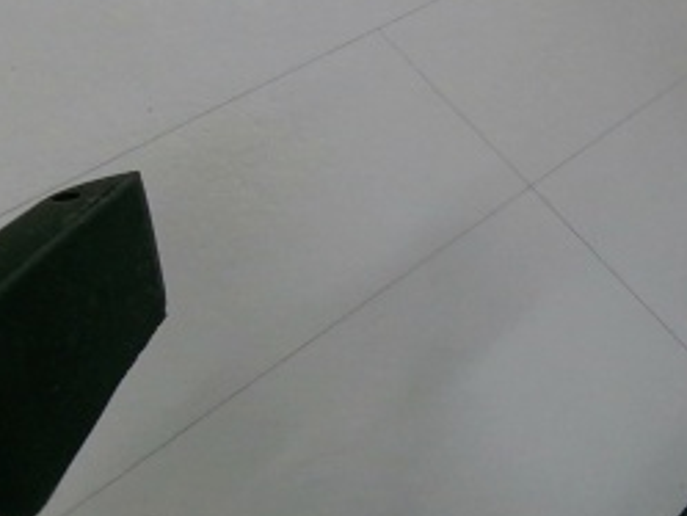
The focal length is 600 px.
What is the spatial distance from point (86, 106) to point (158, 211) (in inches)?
2.04

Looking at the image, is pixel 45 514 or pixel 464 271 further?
pixel 464 271

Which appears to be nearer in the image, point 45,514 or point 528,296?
point 45,514

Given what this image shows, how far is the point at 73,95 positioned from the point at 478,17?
0.529 ft

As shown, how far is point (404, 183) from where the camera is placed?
0.700 feet

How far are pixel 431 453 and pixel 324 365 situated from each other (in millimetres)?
41

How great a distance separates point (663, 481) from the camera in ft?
0.558

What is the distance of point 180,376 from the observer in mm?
184

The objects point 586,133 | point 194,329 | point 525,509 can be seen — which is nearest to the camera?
point 525,509

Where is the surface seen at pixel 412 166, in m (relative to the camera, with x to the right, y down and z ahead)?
(0.026, -0.033, 0.216)

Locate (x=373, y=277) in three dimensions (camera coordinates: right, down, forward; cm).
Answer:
(1.1, 0.6, 19.8)

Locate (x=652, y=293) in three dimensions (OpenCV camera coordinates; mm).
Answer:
(107, 13, 196)

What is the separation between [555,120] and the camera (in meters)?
0.226

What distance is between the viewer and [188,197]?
0.210 metres

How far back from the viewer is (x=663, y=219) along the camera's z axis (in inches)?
8.20

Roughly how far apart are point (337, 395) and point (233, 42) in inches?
5.66

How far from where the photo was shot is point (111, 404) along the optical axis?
0.593 feet

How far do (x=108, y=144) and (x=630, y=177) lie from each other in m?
0.189

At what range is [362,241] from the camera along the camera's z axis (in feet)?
0.667

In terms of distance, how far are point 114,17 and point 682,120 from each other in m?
0.229

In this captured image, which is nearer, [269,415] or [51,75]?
[269,415]

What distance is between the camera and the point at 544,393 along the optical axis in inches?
7.16

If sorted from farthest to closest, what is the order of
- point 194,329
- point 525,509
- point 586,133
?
point 586,133
point 194,329
point 525,509
